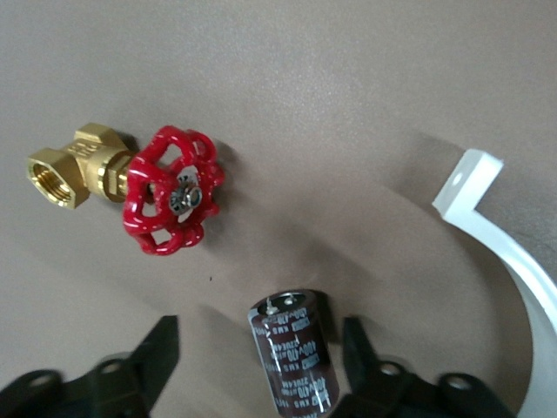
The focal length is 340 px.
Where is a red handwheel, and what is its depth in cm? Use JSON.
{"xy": [178, 187], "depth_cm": 12.8}
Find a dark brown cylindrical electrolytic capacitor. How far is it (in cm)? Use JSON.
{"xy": [291, 343], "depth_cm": 13.4}
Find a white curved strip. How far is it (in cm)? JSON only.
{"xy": [476, 170], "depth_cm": 10.9}
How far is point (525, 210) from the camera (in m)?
0.130
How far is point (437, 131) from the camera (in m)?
0.133
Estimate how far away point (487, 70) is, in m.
0.125
